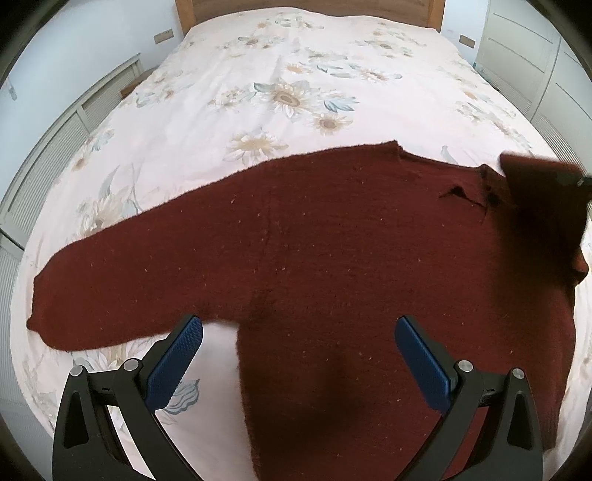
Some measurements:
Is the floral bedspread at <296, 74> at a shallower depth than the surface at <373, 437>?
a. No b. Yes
a.
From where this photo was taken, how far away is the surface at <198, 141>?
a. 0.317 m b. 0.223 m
a.
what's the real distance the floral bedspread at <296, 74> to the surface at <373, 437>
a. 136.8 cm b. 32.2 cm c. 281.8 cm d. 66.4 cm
d.
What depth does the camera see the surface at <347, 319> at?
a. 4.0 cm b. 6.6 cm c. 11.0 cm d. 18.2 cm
d.
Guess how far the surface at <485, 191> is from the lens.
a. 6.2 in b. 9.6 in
b.
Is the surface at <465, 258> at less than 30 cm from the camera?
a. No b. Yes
b.
